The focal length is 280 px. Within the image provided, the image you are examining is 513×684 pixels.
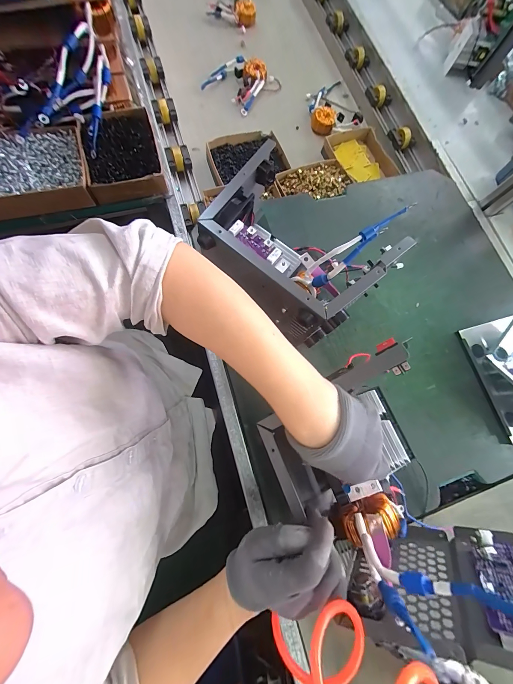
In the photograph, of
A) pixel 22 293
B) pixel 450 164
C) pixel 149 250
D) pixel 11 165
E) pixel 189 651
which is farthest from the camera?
pixel 450 164

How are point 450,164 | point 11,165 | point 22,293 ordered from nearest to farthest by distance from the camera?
point 22,293 < point 11,165 < point 450,164

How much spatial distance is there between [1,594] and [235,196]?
42.5 cm

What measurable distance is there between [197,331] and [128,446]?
0.160 metres

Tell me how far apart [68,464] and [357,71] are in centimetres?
109.1

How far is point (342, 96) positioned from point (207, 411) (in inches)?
36.28

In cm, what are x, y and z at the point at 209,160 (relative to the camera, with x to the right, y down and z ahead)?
(-11.1, -42.5, 62.5)

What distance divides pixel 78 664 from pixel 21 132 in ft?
2.326

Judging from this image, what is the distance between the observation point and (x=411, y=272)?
0.531 metres

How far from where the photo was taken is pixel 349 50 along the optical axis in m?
0.735

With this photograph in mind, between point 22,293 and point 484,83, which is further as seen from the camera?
point 484,83

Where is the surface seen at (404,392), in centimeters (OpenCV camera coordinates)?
(24.8, 8.2, 48.0)

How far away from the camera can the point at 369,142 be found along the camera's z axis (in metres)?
0.684

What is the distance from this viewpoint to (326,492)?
0.408 metres

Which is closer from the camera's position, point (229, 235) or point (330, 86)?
point (229, 235)

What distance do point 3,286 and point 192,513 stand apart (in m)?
0.475

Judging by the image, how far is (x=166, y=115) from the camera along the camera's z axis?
626 mm

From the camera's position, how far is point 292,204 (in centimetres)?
56.8

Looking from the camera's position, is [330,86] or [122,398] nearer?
[122,398]

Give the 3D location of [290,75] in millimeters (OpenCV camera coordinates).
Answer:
(96, -765, 753)

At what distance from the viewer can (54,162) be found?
48.4 centimetres

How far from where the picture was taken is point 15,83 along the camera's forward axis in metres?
0.431

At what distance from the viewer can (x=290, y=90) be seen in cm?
74.4
